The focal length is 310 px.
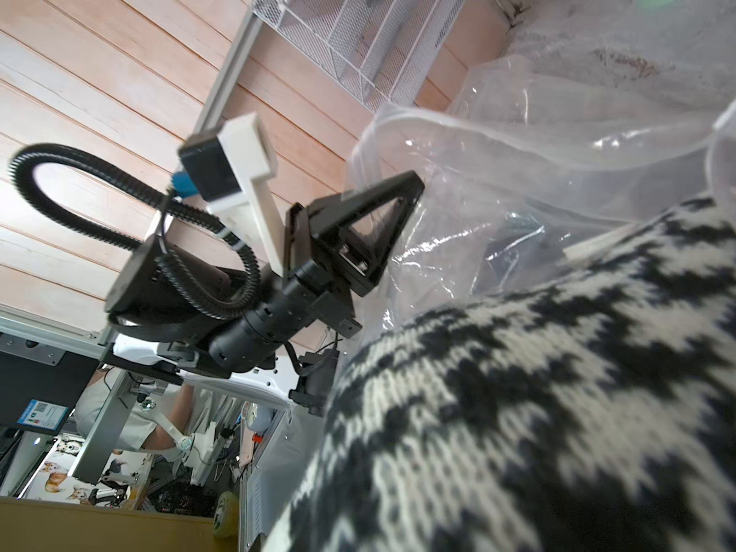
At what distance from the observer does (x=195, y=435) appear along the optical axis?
1.255 meters

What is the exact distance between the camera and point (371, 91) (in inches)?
22.92

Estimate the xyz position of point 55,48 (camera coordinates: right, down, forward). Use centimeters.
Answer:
(-50.7, -34.5, 48.2)

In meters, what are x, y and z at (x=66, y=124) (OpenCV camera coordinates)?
(-0.522, -0.245, 0.517)

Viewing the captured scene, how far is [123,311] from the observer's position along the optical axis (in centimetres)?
18.8

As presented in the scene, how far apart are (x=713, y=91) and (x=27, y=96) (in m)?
0.913

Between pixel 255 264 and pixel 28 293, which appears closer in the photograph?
pixel 255 264

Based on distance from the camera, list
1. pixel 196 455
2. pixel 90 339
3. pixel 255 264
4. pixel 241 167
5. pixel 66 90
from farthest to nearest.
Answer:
pixel 196 455 → pixel 90 339 → pixel 66 90 → pixel 255 264 → pixel 241 167

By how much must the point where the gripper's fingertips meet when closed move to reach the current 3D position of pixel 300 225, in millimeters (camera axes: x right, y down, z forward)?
(-46, -82, 118)

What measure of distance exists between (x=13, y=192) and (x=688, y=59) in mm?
978

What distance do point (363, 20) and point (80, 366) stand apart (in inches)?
36.81

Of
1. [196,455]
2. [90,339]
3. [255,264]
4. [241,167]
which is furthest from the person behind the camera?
[196,455]

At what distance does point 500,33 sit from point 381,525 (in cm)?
86.8

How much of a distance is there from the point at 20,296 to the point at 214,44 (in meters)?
0.588

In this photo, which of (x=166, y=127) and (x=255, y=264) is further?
(x=166, y=127)

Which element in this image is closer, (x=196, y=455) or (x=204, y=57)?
(x=204, y=57)

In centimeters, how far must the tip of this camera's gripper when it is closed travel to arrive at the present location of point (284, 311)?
14.1

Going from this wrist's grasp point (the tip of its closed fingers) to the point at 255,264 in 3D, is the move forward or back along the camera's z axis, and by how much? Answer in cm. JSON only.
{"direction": "forward", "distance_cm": 11.9}

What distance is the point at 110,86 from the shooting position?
1.694 ft

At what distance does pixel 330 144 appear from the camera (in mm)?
652

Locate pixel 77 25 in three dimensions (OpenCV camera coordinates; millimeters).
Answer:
(-468, -378, 481)

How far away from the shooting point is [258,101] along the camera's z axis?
58.8 centimetres

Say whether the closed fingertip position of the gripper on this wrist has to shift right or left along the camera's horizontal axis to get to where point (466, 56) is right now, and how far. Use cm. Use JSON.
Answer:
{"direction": "right", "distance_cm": 21.6}

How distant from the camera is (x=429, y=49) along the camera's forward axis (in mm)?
568

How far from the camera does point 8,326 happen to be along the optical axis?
58.7cm

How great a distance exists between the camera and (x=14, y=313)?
1.936 feet

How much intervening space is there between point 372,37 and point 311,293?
545mm
